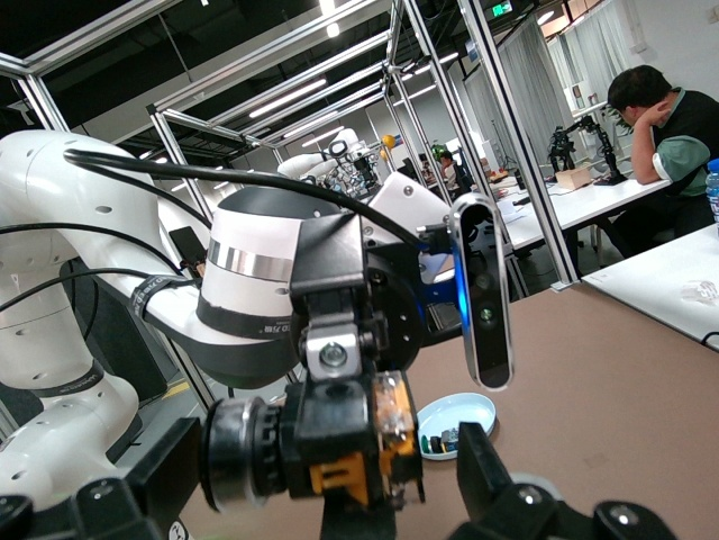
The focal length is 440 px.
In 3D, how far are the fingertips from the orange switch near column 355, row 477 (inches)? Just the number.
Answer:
1.1
